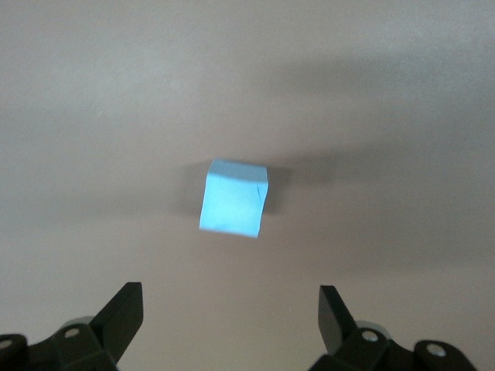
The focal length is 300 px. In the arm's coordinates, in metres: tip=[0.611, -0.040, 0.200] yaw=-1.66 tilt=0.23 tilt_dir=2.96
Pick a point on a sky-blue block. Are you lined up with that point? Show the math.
Sky-blue block: at (236, 189)
Spot straight below the gripper: (242, 205)
Offset right in the picture: about -0.005 m
Offset up in the picture: about 0.017 m
Picture right, in the arm's axes = (cos(yaw), sin(yaw)) = (cos(-1.66), sin(-1.66)) = (-0.089, -0.996)
Picture up, in the arm's axes = (-sin(yaw), cos(yaw)) = (0.996, -0.089)
Move = offset right * picture right + offset up * picture up = -0.005 * (-0.089, -0.996) + 0.017 * (0.996, -0.089) = (0.017, 0.003) m
New position = tip + move = (0.611, -0.040) + (0.017, 0.003) = (0.628, -0.037) m
Length of the move = sqrt(0.017^2 + 0.003^2) = 0.017 m
Lined up (within 0.02 m)? 0.017 < 0.02, so yes
